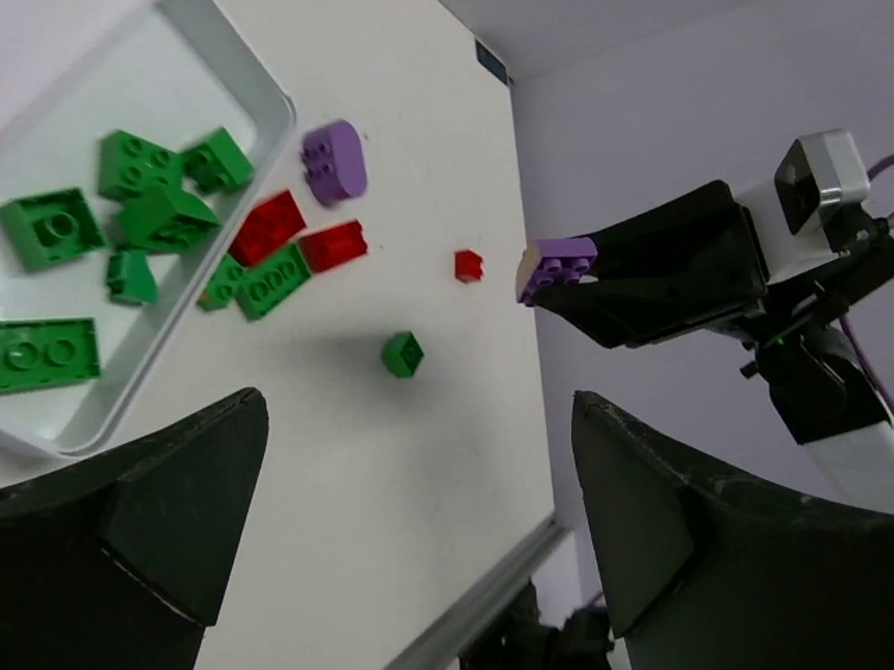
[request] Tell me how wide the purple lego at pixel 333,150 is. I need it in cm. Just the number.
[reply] 4.9
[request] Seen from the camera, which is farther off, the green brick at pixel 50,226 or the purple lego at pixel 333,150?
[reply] purple lego
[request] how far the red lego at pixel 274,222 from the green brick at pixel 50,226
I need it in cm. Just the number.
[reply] 14.8
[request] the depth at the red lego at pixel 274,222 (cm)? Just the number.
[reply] 38.5
